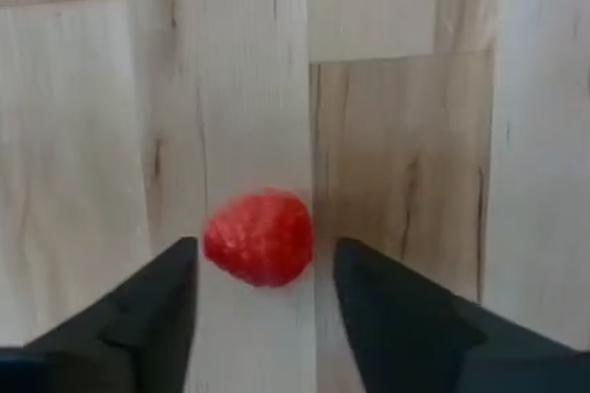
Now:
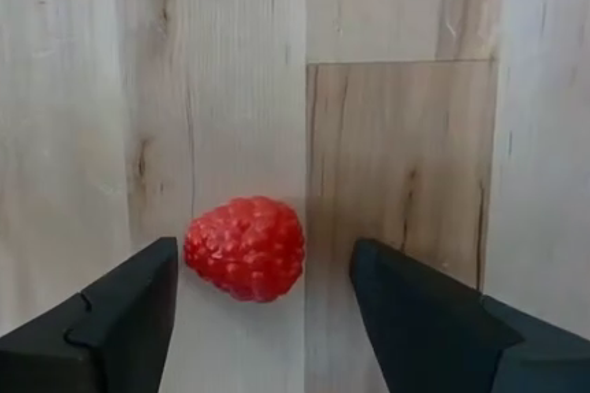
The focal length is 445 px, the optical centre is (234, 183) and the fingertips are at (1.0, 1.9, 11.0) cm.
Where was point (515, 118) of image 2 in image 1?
[512, 109]
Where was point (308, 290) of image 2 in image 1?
[317, 272]
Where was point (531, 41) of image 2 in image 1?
[527, 34]
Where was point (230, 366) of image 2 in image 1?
[248, 345]
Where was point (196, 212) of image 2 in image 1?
[210, 205]
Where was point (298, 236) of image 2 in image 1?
[306, 226]
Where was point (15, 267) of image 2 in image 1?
[45, 262]
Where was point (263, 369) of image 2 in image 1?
[278, 346]
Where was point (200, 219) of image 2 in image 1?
[215, 215]
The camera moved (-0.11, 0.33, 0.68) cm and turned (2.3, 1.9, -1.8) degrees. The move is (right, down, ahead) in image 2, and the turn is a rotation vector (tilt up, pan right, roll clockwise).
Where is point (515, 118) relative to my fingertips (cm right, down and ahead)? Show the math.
Same point in image 1: (512, 109)
Lens distortion: small
With the camera's turn undone = (512, 109) rotated by (-2.3, -1.9, 1.8) degrees = (492, 137)
Disparity in x = 492 − 515 = -23 px
Pixels from centre = 492 − 234 = 258 px
Depth = (focal length × move right − pixels from centre × move ahead) / disparity = (445 × (-0.11) − 258 × 0.68) / (-23) = (-48.95 − 175.44) / (-23) = -224.39 / (-23) = 9.8 cm
Right of the camera = (x − centre x) × depth / focal length = (515 − 234) × 9.8 / 445 = 6.2 cm
Down from the camera = (y − centre y) × depth / focal length = (118 − 183) × 9.8 / 445 = -1.4 cm
From the fingertips = (right, down, depth) − fingertips = (6.2, -1.4, 9.8) − (1.0, 1.9, 11.0) = (5.2, -3.3, -1.2) cm
Is that point where the fingertips would close? no
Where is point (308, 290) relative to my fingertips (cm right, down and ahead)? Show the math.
Same point in image 1: (317, 272)
Lens distortion: small
With the camera's turn undone = (317, 272) rotated by (-2.3, -1.9, 1.8) degrees = (299, 293)
Disparity in x = 299 − 308 = -9 px, too small to triangulate
Depth by eye ≈ 11.0 cm
Right of the camera = (x − centre x) × depth / focal length = (308 − 234) × 11.0 / 445 = 1.8 cm
Down from the camera = (y − centre y) × depth / focal length = (290 − 183) × 11.0 / 445 = 2.6 cm
From the fingertips = (right, down, depth) − fingertips = (1.8, 2.6, 11.0) − (1.0, 1.9, 11.0) = (0.8, 0.7, 0.0) cm
Is that point where the fingertips would close? yes
